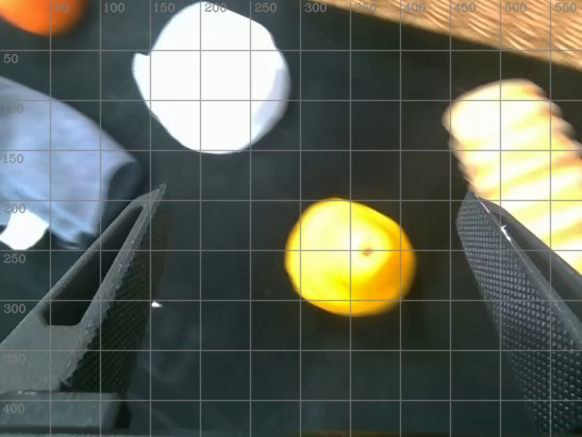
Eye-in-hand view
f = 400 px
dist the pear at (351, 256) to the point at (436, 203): 0.099 m
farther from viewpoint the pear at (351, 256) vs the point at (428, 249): the point at (428, 249)
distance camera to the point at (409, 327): 0.251 m
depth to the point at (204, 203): 0.301 m
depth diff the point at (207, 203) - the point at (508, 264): 0.204 m
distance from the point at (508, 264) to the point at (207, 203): 0.236 m
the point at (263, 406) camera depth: 0.263 m
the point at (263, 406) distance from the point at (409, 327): 0.110 m
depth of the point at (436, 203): 0.261 m
